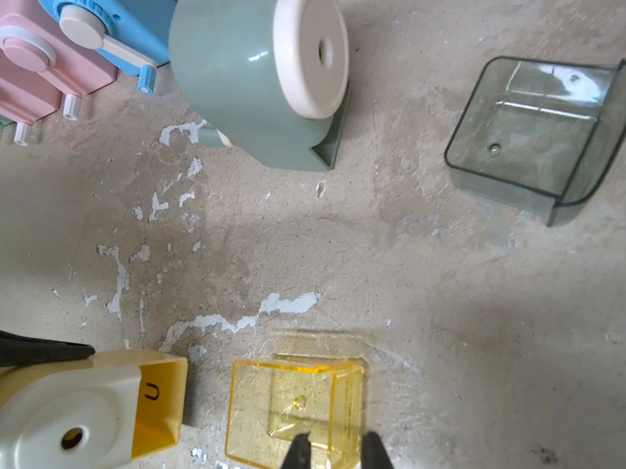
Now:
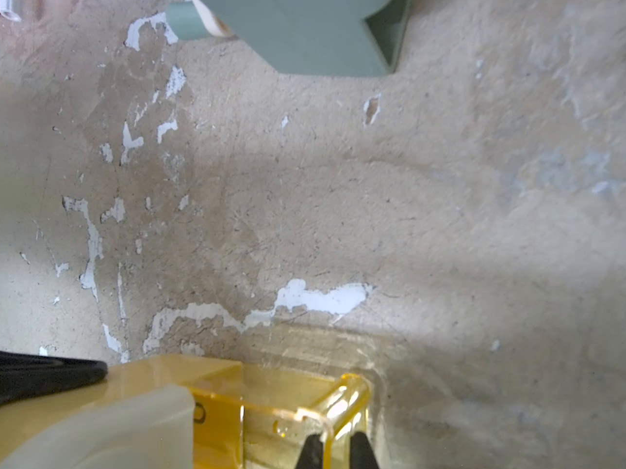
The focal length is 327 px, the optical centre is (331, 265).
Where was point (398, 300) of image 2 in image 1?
[335, 301]
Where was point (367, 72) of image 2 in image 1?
[317, 169]
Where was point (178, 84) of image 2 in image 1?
[196, 169]
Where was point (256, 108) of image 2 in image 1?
[250, 186]
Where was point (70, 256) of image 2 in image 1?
[99, 289]
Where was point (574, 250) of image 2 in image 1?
[425, 265]
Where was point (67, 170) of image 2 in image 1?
[103, 225]
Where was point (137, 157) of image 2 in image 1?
[162, 216]
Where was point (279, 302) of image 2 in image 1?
[262, 309]
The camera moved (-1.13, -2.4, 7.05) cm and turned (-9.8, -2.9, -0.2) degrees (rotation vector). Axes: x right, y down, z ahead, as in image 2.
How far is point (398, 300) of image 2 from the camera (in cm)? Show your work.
Match in image 1: (335, 301)
Lens distortion: small
With the camera's turn undone = (335, 301) rotated by (9.8, 2.9, 0.2) degrees = (352, 245)
Disparity in y = 245 - 300 = -55 px
Pixels from centre = 245 - 265 = -20 px
Depth = (focal length · move down - pixels from centre · move ahead) / disparity = (327 · (-2.4) - (-20) · 7.05) / (-55) = (-784.8 - (-141)) / (-55) = -643.8 / (-55) = 11.7 cm
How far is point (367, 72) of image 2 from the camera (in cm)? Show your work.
Match in image 1: (317, 169)
Lens distortion: small, but non-square pixels can throw off triangulation
Depth by eye ≈ 11.2 cm
